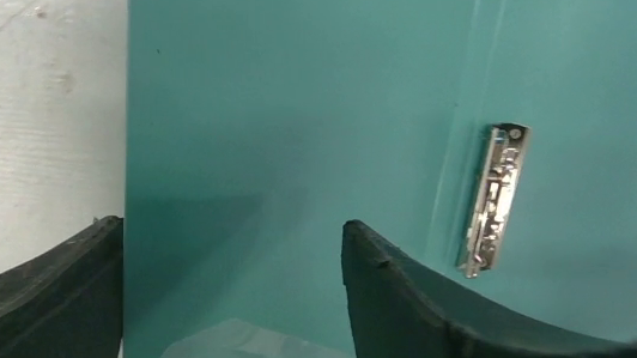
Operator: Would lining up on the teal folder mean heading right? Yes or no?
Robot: Yes.
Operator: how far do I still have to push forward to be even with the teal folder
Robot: 0.138 m forward.
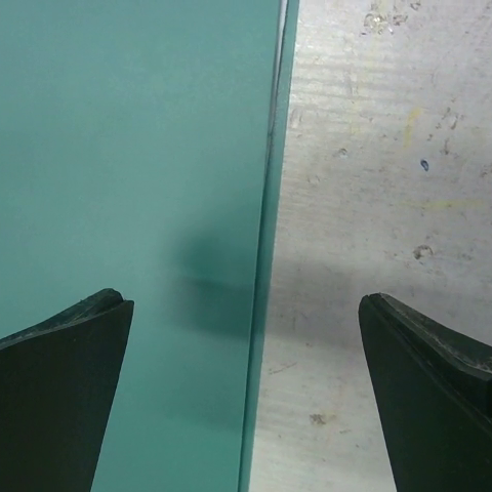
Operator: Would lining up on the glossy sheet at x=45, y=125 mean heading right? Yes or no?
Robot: No.
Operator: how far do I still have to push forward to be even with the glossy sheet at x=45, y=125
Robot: 0.077 m forward.
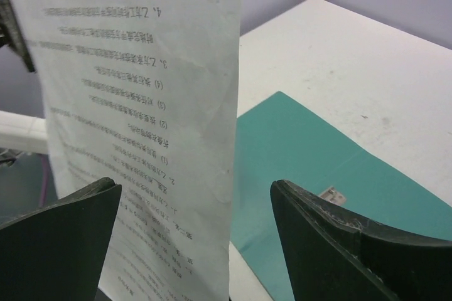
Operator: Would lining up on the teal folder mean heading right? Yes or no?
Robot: Yes.
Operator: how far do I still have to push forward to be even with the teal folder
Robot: 0.278 m forward.
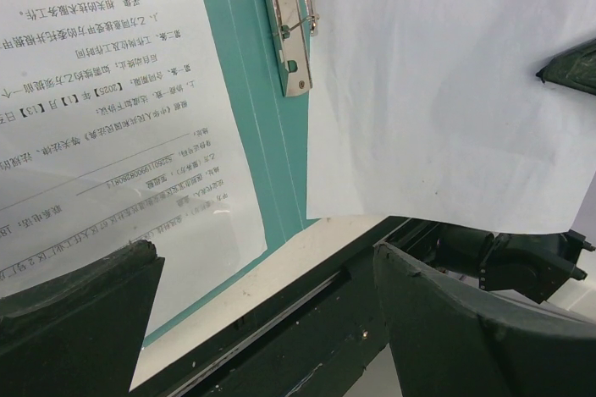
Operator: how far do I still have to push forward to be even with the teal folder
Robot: 0.126 m forward.
